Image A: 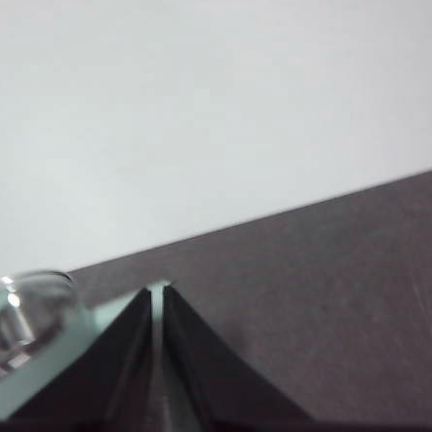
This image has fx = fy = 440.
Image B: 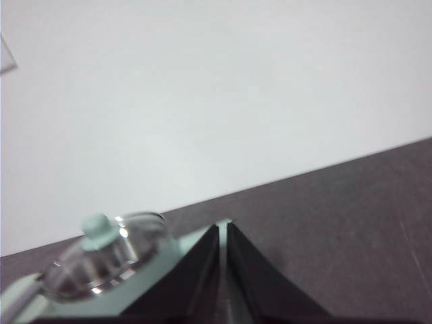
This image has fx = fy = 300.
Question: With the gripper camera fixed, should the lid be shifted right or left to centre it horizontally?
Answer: right

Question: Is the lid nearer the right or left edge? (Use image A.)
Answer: left

